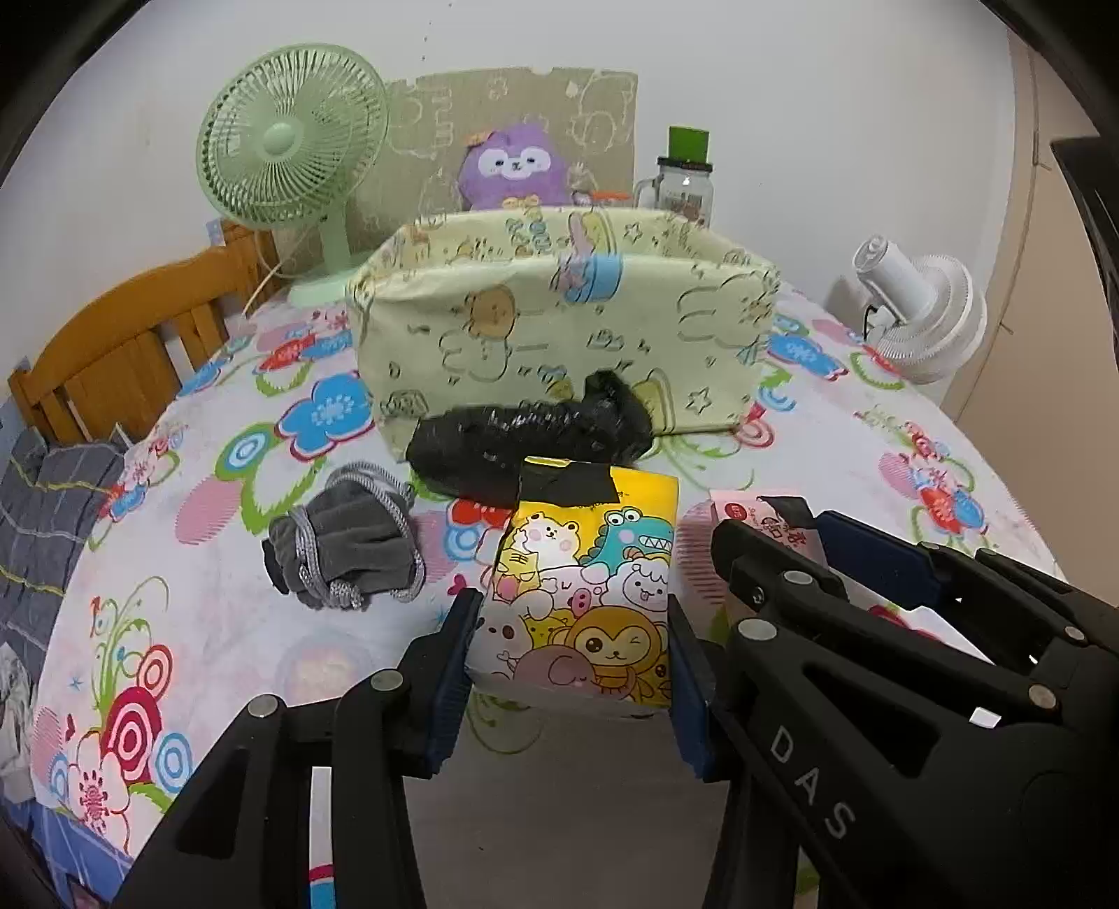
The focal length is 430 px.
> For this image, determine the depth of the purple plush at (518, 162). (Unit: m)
0.425 m
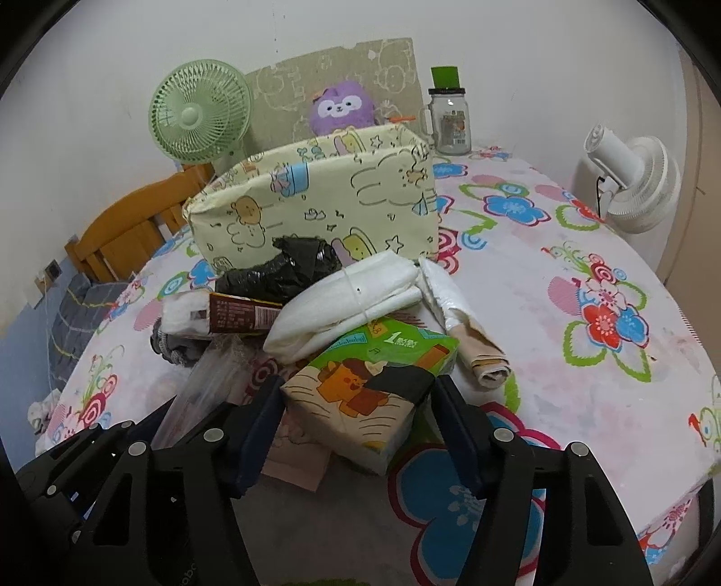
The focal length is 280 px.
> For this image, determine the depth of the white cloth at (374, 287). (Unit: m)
0.141 m
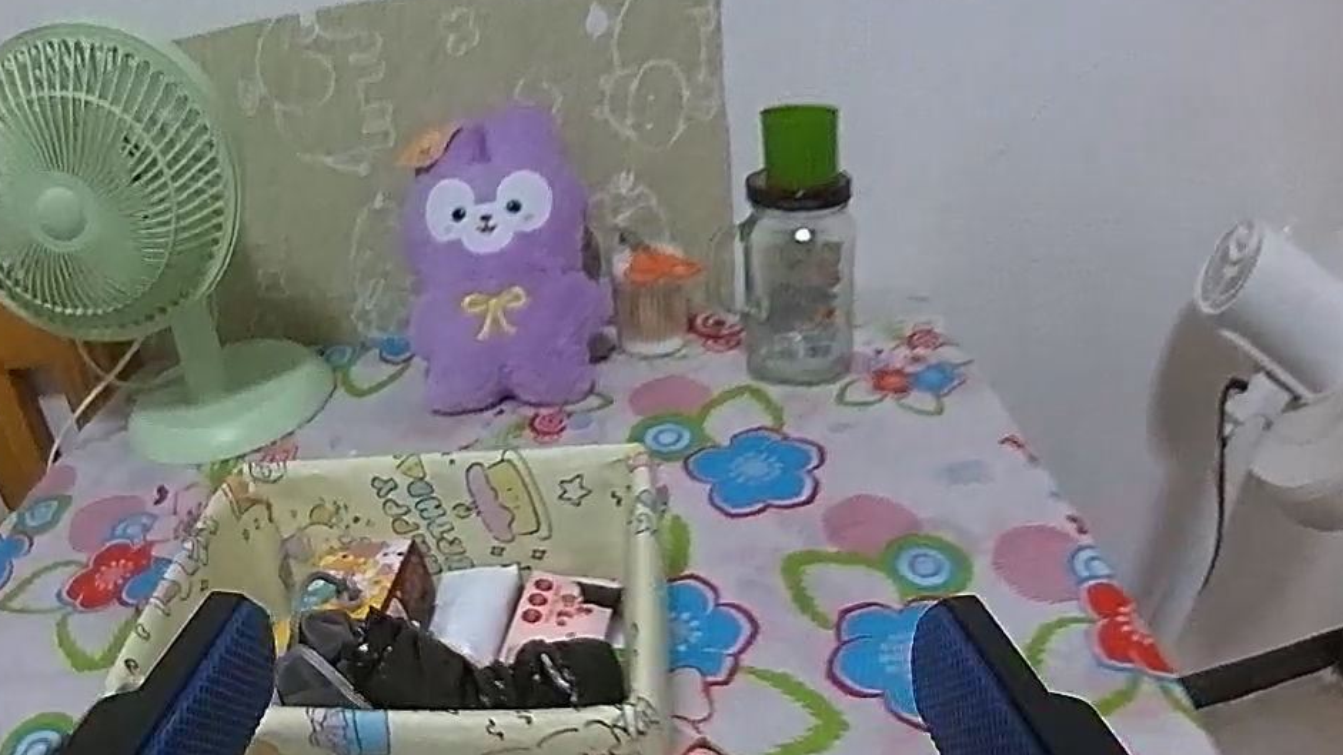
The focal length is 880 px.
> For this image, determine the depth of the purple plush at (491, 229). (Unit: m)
0.612 m
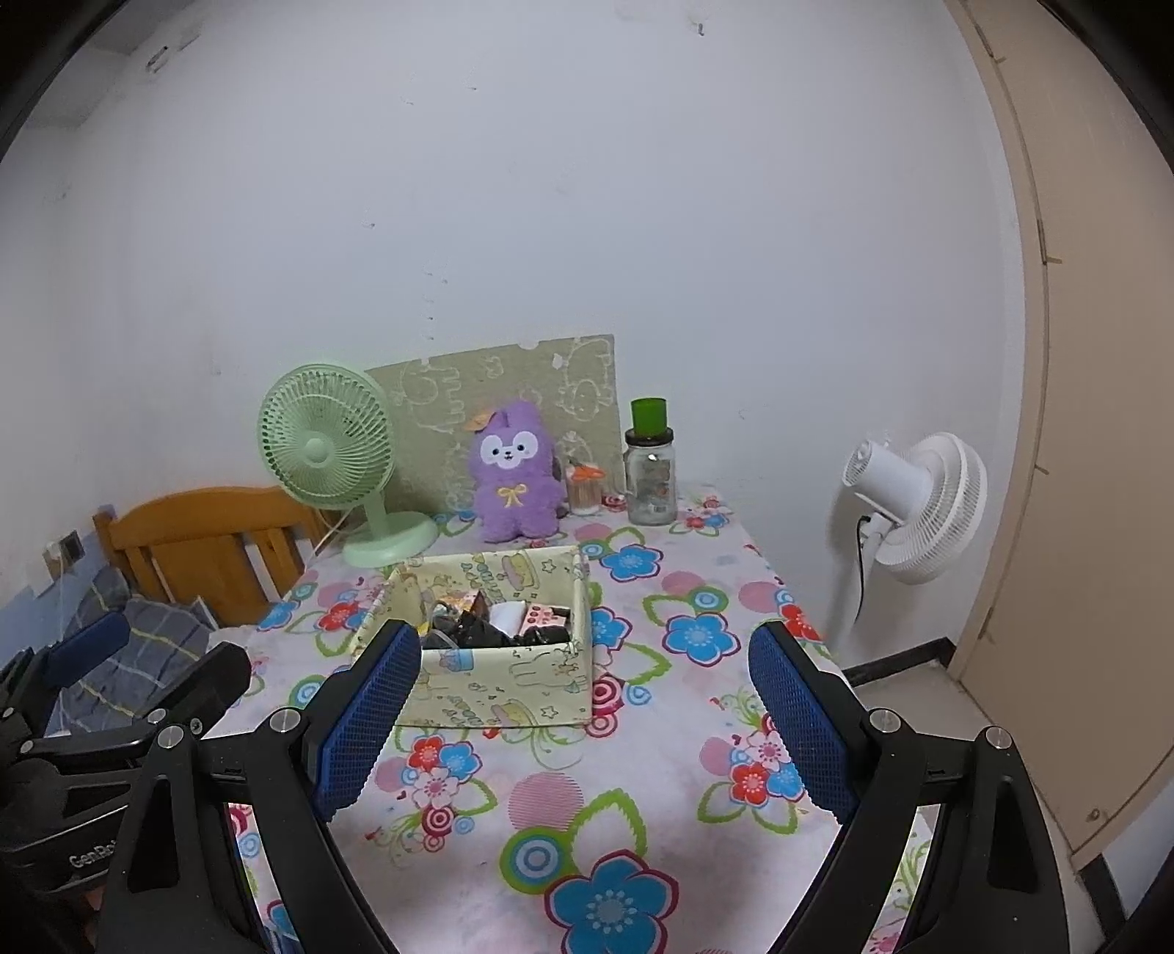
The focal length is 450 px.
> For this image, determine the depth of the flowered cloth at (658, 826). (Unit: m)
0.263 m
